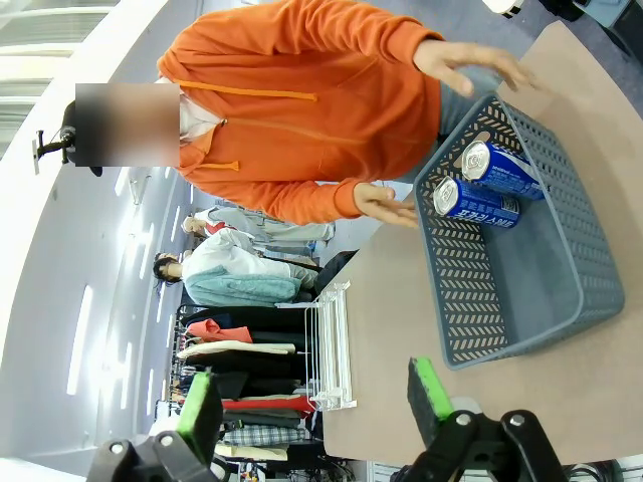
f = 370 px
The estimated depth of the basket at <472, 301> from the camera is 53.8cm.
The cans at <496, 166> is at a depth of 43.2cm.
From where the picture was taken, the surface at <373, 109> is about 71.3cm away.
Of the surface at <401, 445> and the surface at <599, 447>, the camera is closer to the surface at <599, 447>.
Measured from the camera, the surface at <206, 25> sits behind the surface at <593, 199> by 17.1cm.
Comparing the surface at <539, 296> with the surface at <454, 263>, the nearer to the camera is the surface at <539, 296>.
